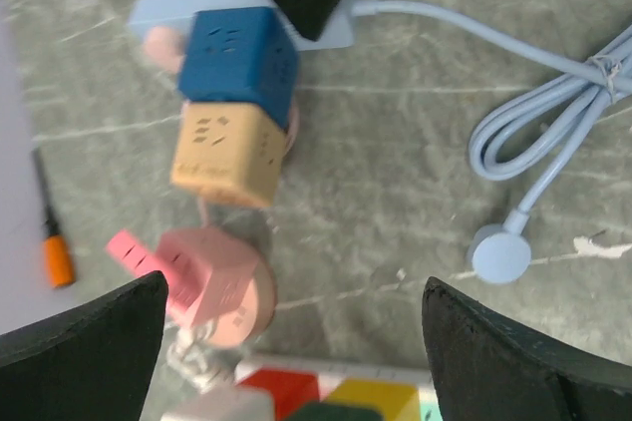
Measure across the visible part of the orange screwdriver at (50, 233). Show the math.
Physical span ≈ 16.9 cm
Opposite edges: (33, 163), (64, 285)
Span in the image = √((64 − 33)² + (285 − 163)²) = 126 px
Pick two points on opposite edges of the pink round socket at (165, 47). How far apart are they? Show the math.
Physical span ≈ 2.9 cm
Opposite edges: (157, 64), (174, 30)
Span in the image = √((174 − 157)² + (64 − 30)²) = 38 px
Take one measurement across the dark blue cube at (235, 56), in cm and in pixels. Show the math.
Physical span ≈ 7.5 cm
Opposite edges: (188, 44), (296, 73)
Span in the image = √((296 − 188)² + (73 − 44)²) = 112 px
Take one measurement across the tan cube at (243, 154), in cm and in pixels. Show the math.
Physical span ≈ 6.9 cm
Opposite edges: (178, 142), (280, 162)
Span in the image = √((280 − 178)² + (162 − 142)²) = 104 px
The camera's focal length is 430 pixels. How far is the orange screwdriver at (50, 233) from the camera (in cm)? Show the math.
Distance = focal length × physical span / span in the image = 430 × 16.9 / 126 = 57.7 cm
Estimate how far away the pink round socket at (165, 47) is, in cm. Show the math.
Distance = focal length × physical span / span in the image = 430 × 2.9 / 38 = 32.8 cm
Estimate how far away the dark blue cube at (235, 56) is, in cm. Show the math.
Distance = focal length × physical span / span in the image = 430 × 7.5 / 112 = 28.8 cm
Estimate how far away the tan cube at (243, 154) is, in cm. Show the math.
Distance = focal length × physical span / span in the image = 430 × 6.9 / 104 = 28.5 cm
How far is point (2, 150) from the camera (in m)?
0.534
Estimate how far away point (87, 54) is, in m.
0.497
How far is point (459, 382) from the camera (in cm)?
11.1
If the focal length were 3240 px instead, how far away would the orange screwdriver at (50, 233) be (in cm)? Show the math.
Distance = focal length × physical span / span in the image = 3240 × 16.9 / 126 = 434.6 cm
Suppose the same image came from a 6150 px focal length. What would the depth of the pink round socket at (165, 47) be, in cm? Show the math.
Distance = focal length × physical span / span in the image = 6150 × 2.9 / 38 = 469.3 cm
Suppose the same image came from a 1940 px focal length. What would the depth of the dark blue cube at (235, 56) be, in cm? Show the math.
Distance = focal length × physical span / span in the image = 1940 × 7.5 / 112 = 129.9 cm
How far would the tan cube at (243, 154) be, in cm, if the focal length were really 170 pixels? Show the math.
Distance = focal length × physical span / span in the image = 170 × 6.9 / 104 = 11.3 cm
